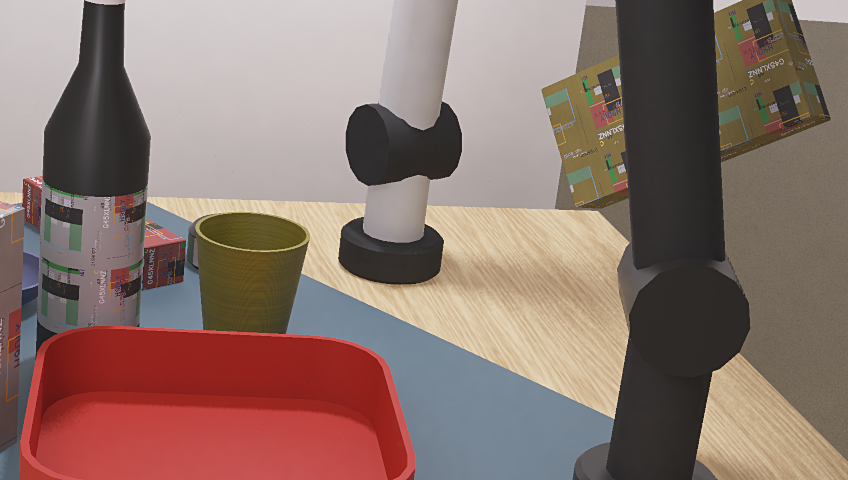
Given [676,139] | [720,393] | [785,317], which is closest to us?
[676,139]

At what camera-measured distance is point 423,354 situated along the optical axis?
1.32 meters

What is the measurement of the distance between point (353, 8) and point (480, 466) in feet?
2.45

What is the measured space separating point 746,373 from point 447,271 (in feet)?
0.99

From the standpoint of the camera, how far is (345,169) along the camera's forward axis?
182.0 cm

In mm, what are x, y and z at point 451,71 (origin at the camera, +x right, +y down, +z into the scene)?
(31, -190, 1808)

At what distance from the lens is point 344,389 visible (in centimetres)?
119.9

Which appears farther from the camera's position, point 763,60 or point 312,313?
point 312,313

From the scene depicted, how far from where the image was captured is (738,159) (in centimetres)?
428.8

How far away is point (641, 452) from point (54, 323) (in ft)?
1.44

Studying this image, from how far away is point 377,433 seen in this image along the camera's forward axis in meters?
1.16

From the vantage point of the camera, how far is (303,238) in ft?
4.20

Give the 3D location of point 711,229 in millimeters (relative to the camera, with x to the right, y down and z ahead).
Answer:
(181, -7, 1007)

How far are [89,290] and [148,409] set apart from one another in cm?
9.6

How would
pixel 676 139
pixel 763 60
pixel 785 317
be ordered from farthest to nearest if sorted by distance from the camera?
1. pixel 785 317
2. pixel 763 60
3. pixel 676 139

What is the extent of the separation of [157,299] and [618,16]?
54.7 centimetres

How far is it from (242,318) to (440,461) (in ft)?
0.69

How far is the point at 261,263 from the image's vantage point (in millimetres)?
1229

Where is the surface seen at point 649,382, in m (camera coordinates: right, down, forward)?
(0.146, 0.093, 1.040)

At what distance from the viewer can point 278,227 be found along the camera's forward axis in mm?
1303

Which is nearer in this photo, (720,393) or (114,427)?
(114,427)

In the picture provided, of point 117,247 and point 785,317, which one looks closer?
point 117,247

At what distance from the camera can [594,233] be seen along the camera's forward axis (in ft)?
5.45
